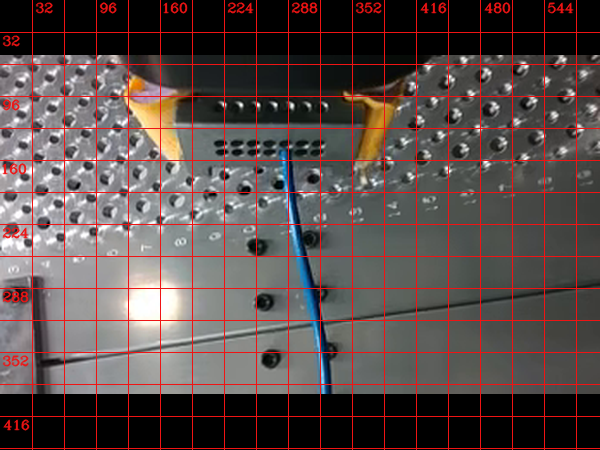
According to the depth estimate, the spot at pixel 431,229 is 282 mm from the camera.
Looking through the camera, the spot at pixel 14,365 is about 285 mm away.
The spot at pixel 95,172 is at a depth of 302 mm.
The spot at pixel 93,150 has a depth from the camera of 304 mm.
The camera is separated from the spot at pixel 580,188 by 279 mm.
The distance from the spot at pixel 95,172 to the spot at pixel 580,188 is 268 mm.
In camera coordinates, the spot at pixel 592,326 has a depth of 268 mm.
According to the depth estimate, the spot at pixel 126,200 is 298 mm from the camera.
